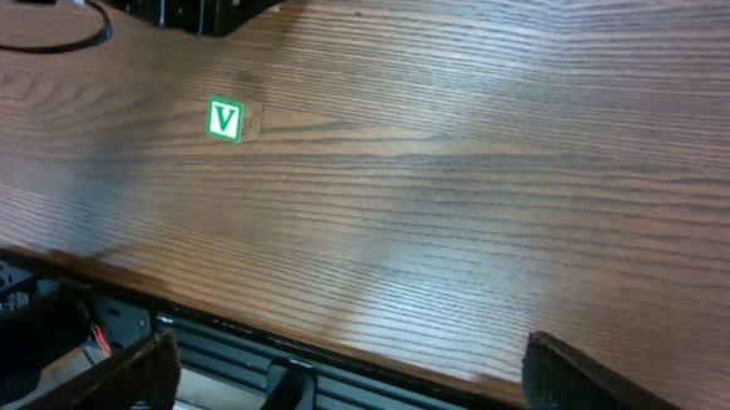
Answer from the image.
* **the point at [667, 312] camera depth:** 28 cm
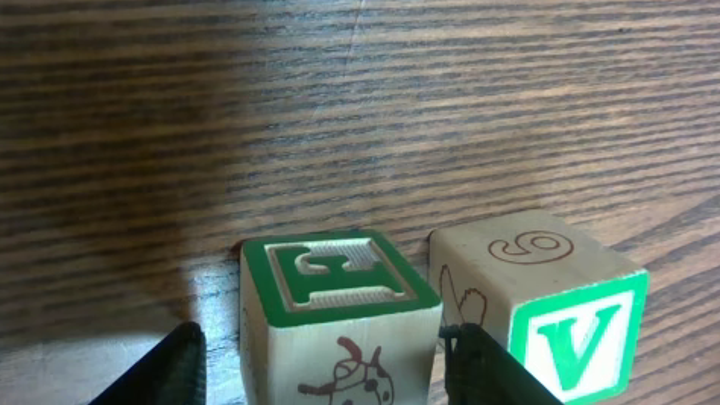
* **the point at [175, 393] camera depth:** 8 cm
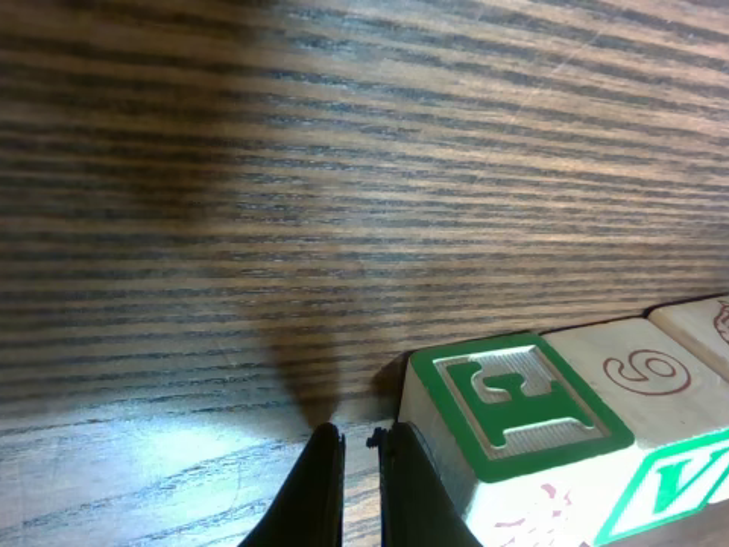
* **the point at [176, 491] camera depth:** 9 cm
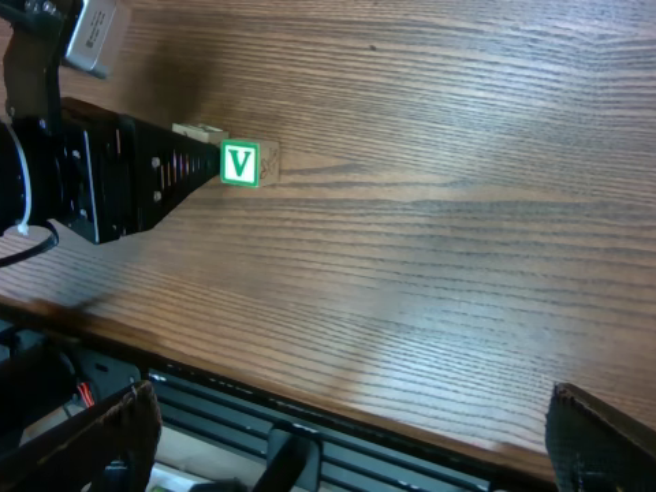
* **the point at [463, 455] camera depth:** 32 cm
